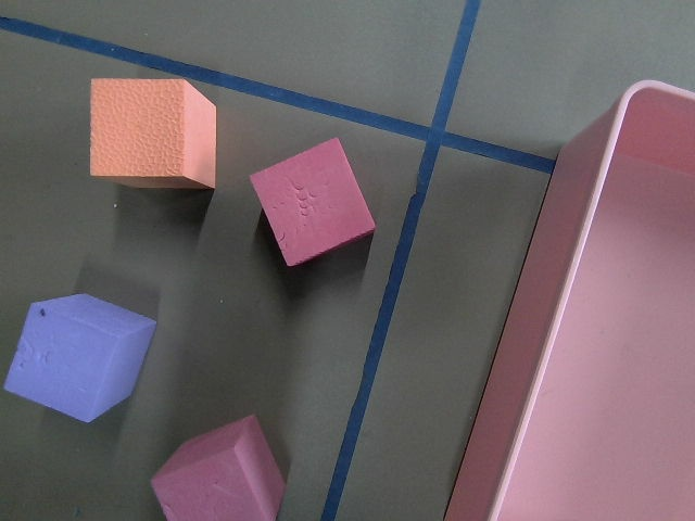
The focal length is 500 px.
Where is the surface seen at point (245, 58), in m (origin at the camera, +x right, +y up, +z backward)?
(-0.075, 0.147, -0.367)

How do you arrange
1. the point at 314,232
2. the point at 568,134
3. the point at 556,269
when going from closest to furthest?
the point at 556,269, the point at 314,232, the point at 568,134

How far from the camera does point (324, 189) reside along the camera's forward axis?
1.017ft

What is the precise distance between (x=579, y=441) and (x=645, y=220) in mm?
166

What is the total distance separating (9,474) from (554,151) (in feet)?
1.560

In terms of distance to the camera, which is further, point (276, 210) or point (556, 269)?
point (276, 210)

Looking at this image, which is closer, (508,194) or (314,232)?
(314,232)

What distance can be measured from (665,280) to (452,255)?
0.502 ft

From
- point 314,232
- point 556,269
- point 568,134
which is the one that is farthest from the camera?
point 568,134

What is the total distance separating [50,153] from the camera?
37.3 cm

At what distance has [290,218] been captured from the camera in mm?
311

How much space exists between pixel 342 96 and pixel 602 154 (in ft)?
0.598

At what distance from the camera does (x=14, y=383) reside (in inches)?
12.52

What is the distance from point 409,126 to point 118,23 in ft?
0.746

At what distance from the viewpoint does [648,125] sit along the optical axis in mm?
302

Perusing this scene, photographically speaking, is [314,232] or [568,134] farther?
[568,134]

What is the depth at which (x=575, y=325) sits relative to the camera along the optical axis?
363 millimetres

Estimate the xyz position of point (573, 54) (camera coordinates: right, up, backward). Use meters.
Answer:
(0.161, 0.146, -0.359)

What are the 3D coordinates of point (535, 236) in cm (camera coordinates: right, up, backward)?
(13.2, 1.6, -35.5)

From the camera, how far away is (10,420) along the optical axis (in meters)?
0.381

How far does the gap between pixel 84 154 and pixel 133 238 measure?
7.2 cm

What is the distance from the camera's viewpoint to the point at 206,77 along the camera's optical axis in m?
0.368

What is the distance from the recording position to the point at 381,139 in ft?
1.198
